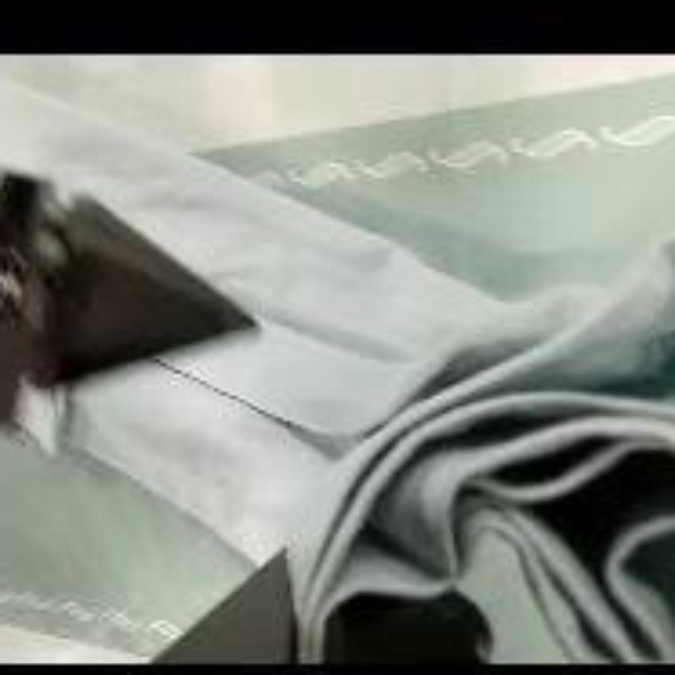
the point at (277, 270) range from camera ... 40.3 centimetres
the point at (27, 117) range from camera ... 46.9 centimetres
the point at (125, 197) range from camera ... 43.9 centimetres
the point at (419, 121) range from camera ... 37.4 centimetres
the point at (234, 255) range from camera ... 41.3 centimetres
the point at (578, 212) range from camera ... 34.5 centimetres
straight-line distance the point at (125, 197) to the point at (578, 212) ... 23.0 centimetres
